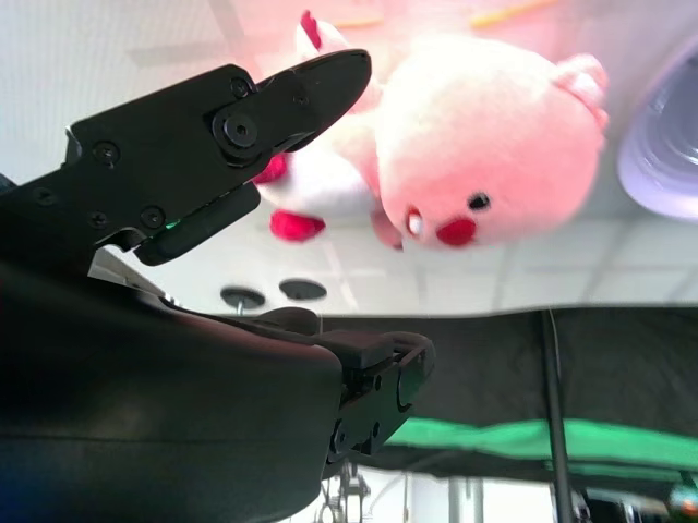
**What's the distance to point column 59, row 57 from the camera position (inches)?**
9.8 inches

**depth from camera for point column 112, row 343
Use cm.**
5.6 centimeters

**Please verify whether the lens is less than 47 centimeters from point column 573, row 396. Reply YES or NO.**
NO

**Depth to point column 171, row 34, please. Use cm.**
23.2 centimeters

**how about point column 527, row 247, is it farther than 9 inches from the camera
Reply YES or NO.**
YES

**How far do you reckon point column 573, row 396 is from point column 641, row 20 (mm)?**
628 millimeters

